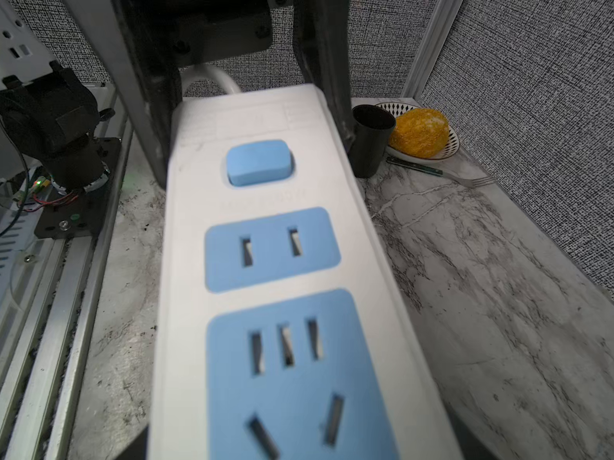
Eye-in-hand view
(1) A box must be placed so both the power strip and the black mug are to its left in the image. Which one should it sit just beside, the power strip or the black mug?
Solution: The black mug.
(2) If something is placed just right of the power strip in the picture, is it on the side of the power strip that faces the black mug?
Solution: Yes.
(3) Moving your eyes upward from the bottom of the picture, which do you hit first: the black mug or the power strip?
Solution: The power strip.
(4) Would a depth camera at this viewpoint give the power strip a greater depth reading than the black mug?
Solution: No.
